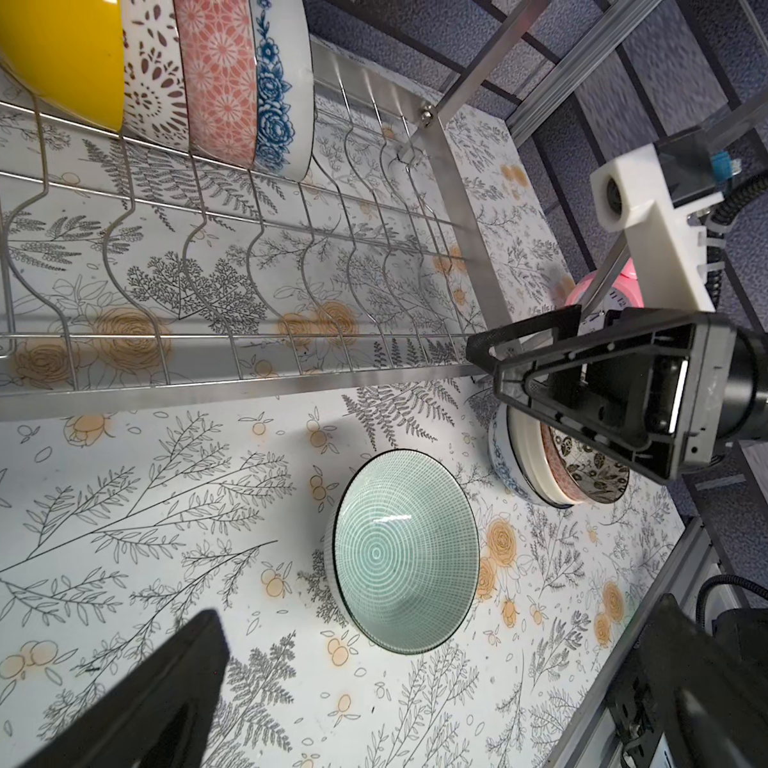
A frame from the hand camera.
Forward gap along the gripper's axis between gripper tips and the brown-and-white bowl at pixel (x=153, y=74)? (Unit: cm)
20.1
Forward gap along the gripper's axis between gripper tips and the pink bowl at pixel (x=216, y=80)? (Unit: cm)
21.9
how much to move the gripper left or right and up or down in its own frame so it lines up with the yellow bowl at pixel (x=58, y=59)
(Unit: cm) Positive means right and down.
(-17.7, -12.4)
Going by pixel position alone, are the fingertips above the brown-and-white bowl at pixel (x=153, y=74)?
no
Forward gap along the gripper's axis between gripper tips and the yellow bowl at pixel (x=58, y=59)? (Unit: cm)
18.5
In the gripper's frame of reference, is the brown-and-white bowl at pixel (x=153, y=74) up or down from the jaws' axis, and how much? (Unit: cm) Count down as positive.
-12.0
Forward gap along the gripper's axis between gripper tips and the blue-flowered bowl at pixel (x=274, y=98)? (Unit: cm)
24.2
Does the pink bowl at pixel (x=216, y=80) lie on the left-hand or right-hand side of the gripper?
left
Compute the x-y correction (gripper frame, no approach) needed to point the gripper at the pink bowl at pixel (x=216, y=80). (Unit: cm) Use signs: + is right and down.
(-11.8, -11.9)
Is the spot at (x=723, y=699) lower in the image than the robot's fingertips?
yes
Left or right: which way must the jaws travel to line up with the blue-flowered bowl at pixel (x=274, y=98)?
left
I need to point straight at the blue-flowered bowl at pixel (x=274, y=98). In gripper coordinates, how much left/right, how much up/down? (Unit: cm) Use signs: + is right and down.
(-9.4, -11.3)
